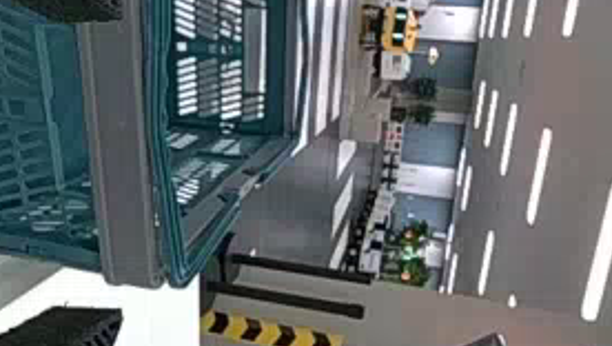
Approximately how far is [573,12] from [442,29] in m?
5.680

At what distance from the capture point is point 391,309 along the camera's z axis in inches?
114.21

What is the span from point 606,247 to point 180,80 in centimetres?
425.2

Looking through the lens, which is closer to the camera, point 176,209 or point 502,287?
point 176,209

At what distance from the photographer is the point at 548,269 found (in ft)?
17.261

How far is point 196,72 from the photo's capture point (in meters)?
0.528

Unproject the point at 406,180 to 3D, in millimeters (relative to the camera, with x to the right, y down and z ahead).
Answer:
(2466, 186, 11802)

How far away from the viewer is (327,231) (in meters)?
6.606

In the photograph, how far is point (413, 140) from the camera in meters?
11.716

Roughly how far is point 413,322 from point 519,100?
19.305 feet

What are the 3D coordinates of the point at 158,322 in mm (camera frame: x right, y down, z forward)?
(-185, 188, 603)

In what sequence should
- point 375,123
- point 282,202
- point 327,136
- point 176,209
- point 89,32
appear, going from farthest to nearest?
point 375,123, point 327,136, point 282,202, point 176,209, point 89,32

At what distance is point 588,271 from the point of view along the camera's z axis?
4.214 m

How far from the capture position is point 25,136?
0.864 ft

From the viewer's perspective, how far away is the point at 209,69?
1.740 feet

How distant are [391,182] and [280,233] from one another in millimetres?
8034

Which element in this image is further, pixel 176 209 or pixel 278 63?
pixel 278 63

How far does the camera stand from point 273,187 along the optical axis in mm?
3803

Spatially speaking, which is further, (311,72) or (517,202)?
(517,202)

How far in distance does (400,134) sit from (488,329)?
9146 mm

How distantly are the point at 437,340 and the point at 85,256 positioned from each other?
268.0cm

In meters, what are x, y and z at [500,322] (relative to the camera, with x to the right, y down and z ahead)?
(1.150, 0.888, 2.862)

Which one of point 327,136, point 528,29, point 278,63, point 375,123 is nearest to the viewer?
point 278,63
